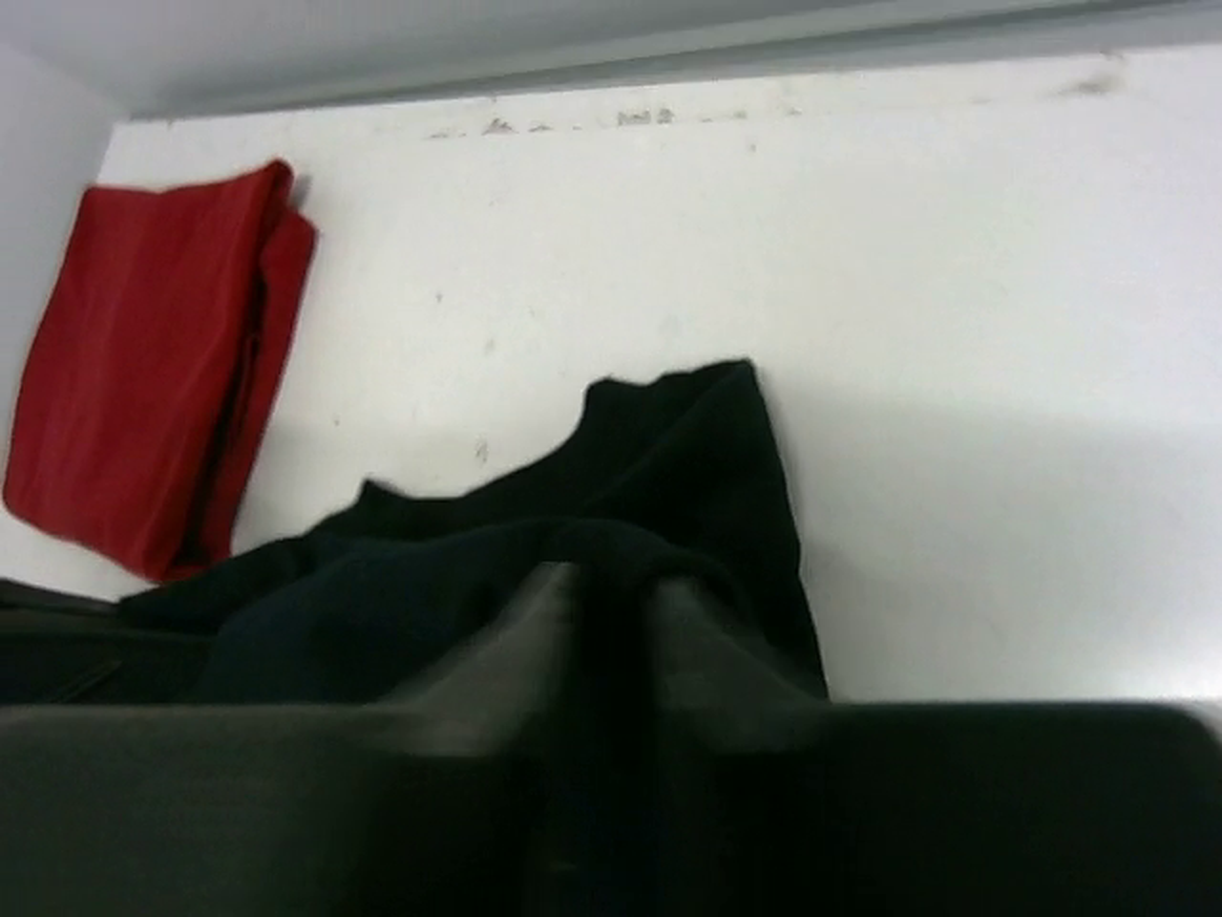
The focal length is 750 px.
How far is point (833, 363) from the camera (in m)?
0.23
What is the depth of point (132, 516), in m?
0.38
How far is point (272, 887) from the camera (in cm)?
3.0
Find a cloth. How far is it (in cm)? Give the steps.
Location: (159, 352)
Edge pixels: (101, 552), (207, 183)
Size in pixels = √((207 - 101)² + (552 - 183)²) = 384 px
Physical size ≈ 20.8 cm
Depth = focal length × physical size / size in pixels = 750 × 20.8 / 384 = 40.6 cm
